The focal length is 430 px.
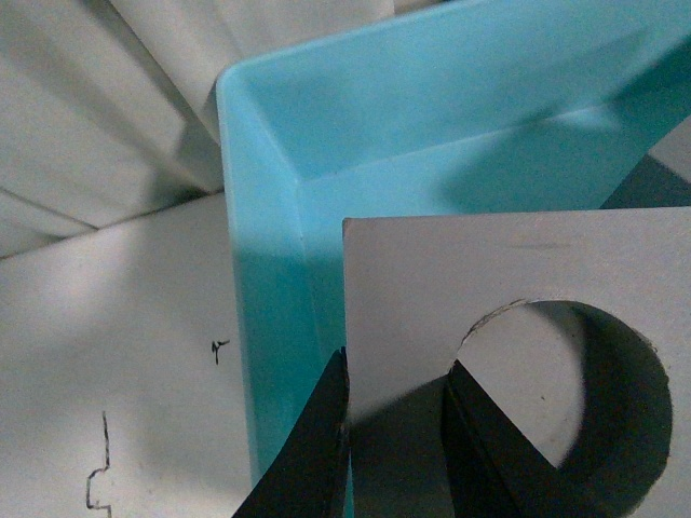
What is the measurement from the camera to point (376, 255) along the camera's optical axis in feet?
0.312

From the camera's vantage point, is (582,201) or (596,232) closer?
(596,232)

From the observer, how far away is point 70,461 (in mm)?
260

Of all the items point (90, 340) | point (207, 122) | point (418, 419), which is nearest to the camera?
point (418, 419)

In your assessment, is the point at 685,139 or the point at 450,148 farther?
the point at 450,148

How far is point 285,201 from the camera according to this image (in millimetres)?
262

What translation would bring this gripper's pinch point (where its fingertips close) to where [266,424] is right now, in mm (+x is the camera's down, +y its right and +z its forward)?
(34, -37, 49)

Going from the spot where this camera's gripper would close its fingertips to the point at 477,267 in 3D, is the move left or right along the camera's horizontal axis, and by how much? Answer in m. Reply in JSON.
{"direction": "right", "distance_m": 0.020}

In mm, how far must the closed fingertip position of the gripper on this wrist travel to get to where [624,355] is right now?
59

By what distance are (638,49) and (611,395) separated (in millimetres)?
225

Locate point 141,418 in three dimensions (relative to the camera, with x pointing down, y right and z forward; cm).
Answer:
(9.4, -12.5, 26.3)

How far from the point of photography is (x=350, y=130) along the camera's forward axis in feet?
0.836

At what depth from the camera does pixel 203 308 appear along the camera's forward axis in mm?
283

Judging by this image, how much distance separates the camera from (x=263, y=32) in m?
0.192

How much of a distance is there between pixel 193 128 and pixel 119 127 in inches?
1.44

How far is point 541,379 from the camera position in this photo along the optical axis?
0.108 m

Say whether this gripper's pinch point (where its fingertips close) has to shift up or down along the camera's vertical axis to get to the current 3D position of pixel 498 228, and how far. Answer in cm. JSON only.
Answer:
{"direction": "up", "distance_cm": 3.0}

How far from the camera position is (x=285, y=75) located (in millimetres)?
208

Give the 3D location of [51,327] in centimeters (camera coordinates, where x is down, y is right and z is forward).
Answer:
(4.3, -20.4, 29.6)

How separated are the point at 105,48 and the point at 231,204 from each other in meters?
0.084

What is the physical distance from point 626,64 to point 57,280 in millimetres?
397

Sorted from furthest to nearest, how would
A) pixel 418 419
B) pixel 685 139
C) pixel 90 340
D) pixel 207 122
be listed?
1. pixel 90 340
2. pixel 207 122
3. pixel 685 139
4. pixel 418 419

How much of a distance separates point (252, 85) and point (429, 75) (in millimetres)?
92

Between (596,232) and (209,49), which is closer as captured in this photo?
(596,232)

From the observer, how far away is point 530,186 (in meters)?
0.275

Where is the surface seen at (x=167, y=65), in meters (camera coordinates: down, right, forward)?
(-0.088, -0.078, 0.188)

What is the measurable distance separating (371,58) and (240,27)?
6.4 centimetres
